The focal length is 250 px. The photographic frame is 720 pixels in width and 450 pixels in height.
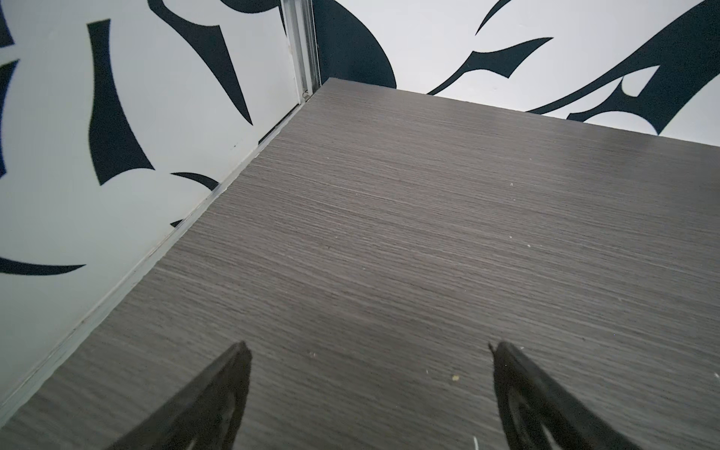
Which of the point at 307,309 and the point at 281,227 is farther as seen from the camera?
the point at 281,227

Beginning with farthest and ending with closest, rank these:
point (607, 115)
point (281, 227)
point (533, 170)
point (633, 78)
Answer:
point (607, 115) > point (633, 78) > point (533, 170) > point (281, 227)

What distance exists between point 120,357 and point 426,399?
0.623ft

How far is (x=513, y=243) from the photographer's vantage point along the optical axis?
21.7cm

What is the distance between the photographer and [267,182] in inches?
10.27

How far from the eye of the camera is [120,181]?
225 millimetres

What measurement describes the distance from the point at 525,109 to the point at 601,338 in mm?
334

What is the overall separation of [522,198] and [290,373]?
9.81 inches

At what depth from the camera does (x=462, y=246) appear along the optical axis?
0.702 feet

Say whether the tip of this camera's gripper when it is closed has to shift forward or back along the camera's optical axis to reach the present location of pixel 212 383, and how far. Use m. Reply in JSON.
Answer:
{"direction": "back", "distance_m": 0.019}

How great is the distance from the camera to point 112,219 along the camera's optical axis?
0.224 meters

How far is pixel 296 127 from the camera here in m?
0.327

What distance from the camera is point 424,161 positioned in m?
0.289

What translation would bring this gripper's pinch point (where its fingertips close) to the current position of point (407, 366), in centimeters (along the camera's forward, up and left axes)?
(6.2, -3.7, -2.5)

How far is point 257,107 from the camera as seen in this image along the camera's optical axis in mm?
365

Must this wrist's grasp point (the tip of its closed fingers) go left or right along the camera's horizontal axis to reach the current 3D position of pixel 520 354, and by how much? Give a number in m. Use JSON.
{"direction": "right", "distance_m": 0.051}

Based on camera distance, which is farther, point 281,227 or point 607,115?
point 607,115

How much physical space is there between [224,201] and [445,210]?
21.3cm

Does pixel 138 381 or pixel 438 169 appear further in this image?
pixel 438 169

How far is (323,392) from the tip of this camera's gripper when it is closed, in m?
0.075

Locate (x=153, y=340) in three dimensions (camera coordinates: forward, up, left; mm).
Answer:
(164, -77, 140)

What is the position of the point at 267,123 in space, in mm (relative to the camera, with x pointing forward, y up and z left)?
(393, 133, 159)

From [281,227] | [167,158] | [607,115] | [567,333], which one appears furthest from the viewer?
[607,115]

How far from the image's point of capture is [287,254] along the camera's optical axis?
8.14 inches

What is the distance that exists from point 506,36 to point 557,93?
0.110 m

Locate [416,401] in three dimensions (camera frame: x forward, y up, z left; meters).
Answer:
(0.145, -0.100, -0.028)

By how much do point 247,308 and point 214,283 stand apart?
36mm
